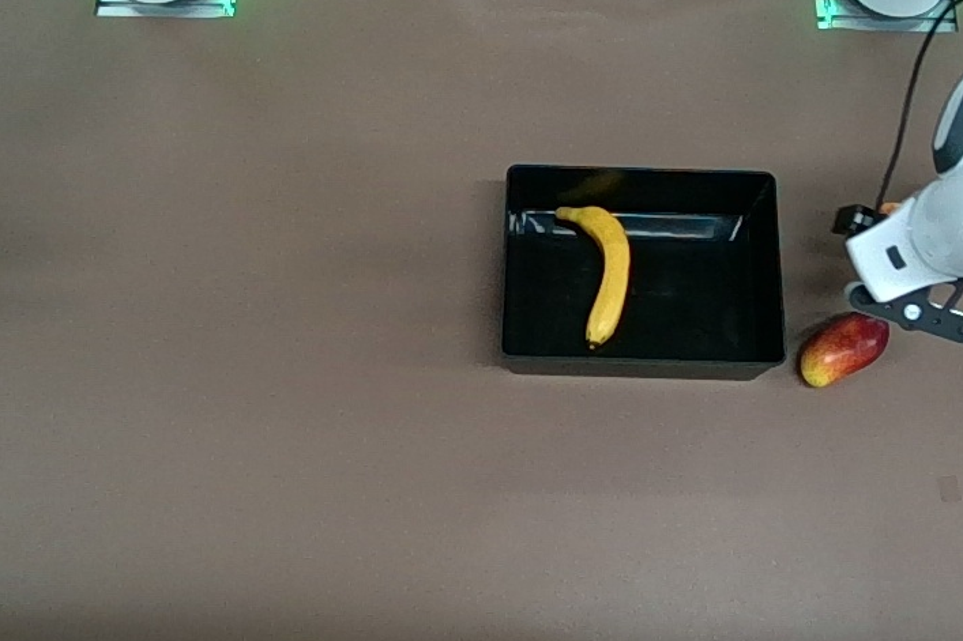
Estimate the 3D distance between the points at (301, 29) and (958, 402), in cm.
100.1
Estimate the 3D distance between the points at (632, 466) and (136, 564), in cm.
58.2
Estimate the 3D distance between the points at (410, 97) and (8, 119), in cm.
54.6
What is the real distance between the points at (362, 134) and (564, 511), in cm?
56.8
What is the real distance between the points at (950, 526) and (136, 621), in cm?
93.5
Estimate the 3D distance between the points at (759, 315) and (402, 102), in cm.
55.5
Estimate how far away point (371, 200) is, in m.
1.170
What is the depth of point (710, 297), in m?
1.120
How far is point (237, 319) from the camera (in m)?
1.115
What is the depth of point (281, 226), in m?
1.152
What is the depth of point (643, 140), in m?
1.194
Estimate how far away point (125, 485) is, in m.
1.045
